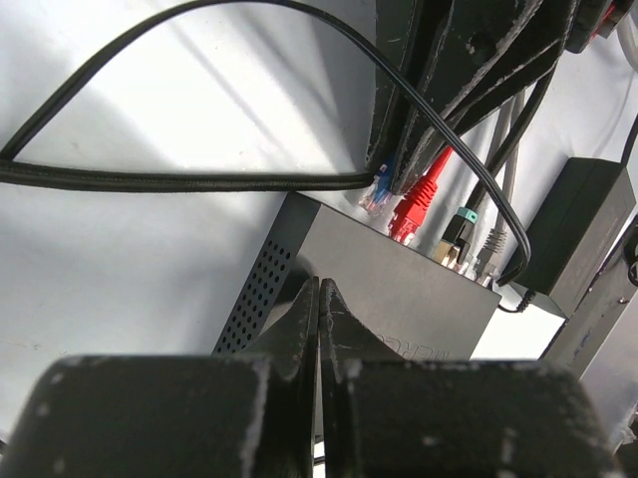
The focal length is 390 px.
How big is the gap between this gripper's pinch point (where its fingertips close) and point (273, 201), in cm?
4.3

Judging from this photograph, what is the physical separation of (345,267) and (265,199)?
4.5cm

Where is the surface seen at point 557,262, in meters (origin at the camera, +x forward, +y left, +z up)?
(0.267, -0.163, -0.014)

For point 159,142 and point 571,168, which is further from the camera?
point 571,168

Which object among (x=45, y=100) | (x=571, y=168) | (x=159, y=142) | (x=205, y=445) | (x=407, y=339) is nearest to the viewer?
(x=205, y=445)

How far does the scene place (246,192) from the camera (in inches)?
6.24

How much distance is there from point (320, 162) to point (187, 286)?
3.04 inches

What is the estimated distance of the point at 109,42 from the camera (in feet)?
0.388

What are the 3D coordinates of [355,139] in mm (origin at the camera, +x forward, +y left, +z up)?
(180, -15, 47)

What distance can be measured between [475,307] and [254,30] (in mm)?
190

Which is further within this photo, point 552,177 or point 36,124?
point 552,177

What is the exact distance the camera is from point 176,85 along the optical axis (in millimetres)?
132

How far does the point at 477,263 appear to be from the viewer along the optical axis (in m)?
0.232

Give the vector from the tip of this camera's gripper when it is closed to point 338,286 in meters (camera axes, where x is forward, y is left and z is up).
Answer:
(0.020, -0.009, -0.001)

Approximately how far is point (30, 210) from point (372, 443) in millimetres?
133

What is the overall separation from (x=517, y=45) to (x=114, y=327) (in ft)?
0.584

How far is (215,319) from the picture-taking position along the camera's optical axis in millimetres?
169

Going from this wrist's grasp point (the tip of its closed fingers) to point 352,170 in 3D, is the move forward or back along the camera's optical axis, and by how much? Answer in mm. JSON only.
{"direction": "forward", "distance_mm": 35}

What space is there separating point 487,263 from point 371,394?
225 millimetres

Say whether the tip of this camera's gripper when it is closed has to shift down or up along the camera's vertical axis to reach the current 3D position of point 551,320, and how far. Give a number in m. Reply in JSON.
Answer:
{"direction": "down", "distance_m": 0.057}

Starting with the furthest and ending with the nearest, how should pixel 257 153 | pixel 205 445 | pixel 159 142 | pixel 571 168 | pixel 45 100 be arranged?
1. pixel 571 168
2. pixel 257 153
3. pixel 159 142
4. pixel 45 100
5. pixel 205 445

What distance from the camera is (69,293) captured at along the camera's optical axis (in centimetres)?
13.3

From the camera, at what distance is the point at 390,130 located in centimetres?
16.0

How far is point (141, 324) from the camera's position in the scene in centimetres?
15.1

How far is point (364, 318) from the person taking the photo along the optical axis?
0.185 metres

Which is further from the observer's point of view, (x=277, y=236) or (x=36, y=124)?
(x=277, y=236)

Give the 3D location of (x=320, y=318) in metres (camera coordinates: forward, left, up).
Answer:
(0.108, 0.001, -0.021)
